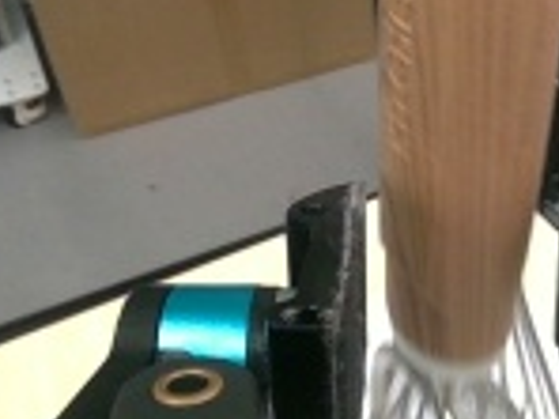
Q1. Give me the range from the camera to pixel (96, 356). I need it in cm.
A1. Approximately 54.4 centimeters.

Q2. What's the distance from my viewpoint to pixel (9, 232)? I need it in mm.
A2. Approximately 1650 millimeters.

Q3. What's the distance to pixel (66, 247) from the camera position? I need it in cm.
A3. Approximately 159.8 centimeters.

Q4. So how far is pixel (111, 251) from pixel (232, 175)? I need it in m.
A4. Approximately 0.289 meters.

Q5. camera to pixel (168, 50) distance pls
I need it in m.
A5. Approximately 1.814 meters.

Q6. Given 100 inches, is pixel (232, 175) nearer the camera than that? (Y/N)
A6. Y.

